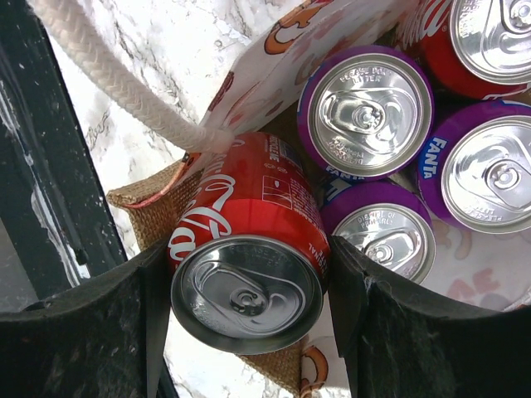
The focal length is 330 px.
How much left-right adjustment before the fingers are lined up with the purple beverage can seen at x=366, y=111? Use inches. 2.0 inches to the right.
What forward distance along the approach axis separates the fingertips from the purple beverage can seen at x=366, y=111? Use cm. 4.1 centimeters.
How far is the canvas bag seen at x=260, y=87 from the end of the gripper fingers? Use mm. 71 millimeters.
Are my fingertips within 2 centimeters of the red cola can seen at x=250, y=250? No.
